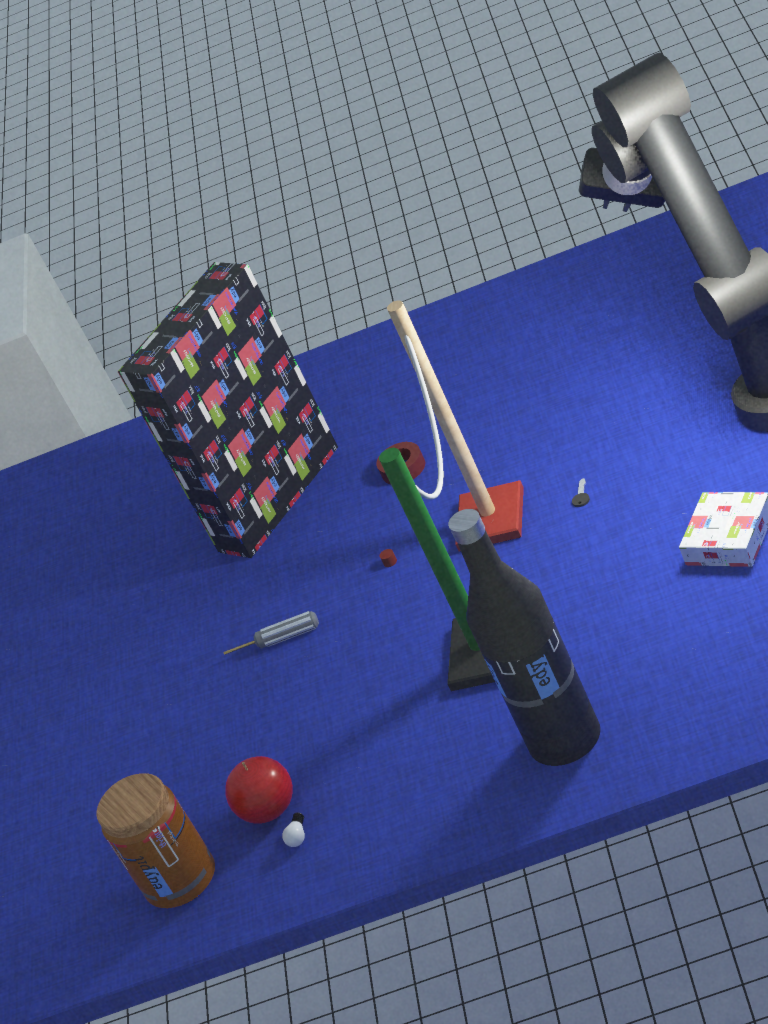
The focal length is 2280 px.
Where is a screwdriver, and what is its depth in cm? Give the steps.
Position in the image: (282, 631)
Endpoints: (224, 653), (317, 618)
Size in pixels = √((317 − 224)² + (653 − 618)²) = 99 px
Physical size ≈ 11.5 cm
Depth = focal length × physical size / size in pixels = 2280 × 11.5 / 99 = 264.8 cm
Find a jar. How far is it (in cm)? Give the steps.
Position in the image: (155, 840)
Endpoints: (116, 782), (194, 898)
Size in pixels = √((194 − 116)² + (898 − 782)²) = 140 px
Physical size ≈ 14.2 cm
Depth = focal length × physical size / size in pixels = 2280 × 14.2 / 140 = 231.3 cm
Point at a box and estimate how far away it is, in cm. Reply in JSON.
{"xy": [229, 408], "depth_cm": 262.0}
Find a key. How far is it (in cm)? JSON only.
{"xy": [581, 496], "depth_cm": 254.1}
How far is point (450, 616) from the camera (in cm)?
247.6
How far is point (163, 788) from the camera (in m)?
2.245
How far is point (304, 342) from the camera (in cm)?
434.6
